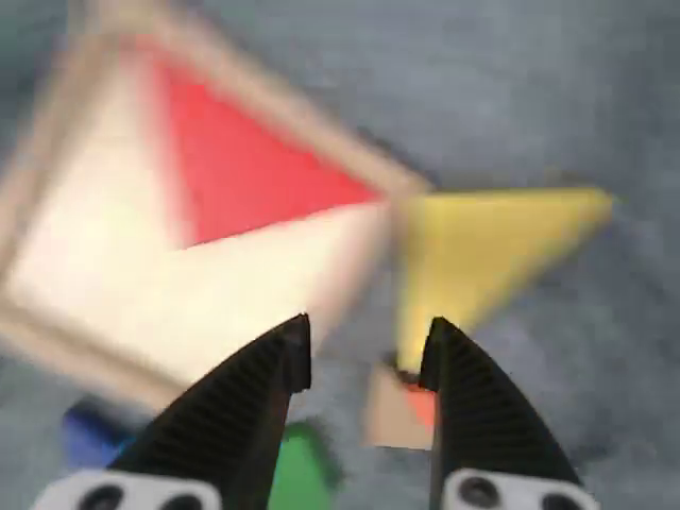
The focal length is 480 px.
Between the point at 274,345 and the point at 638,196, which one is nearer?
the point at 274,345

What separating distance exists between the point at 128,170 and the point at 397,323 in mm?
112

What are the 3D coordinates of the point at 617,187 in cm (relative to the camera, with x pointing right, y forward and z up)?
(9.7, 17.6, 2.5)

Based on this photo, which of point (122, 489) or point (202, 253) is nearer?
point (122, 489)

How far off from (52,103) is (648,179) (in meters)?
0.20

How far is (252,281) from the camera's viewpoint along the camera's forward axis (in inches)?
6.98

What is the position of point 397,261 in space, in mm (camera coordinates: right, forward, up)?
(18, 180, -2)

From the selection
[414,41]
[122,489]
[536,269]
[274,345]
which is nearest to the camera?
[122,489]

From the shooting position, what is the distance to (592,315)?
0.19 meters

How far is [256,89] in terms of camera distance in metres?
0.15

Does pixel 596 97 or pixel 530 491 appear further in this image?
pixel 596 97

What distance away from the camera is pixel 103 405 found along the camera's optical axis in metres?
0.19

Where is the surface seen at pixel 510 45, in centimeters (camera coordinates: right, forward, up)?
(5.4, 16.2, 7.1)

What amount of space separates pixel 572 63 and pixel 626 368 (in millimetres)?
121

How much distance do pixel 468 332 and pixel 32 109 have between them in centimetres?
17.5

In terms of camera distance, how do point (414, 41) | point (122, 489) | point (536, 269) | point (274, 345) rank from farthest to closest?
point (536, 269)
point (414, 41)
point (274, 345)
point (122, 489)

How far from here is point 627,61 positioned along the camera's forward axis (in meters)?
0.17

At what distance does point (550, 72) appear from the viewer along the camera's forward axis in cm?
16.5

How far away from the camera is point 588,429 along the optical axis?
0.660ft

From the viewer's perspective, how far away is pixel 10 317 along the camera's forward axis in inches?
6.68

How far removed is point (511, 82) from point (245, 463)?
5.75 inches

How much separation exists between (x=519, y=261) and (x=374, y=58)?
3.39 inches

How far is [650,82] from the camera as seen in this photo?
167 mm
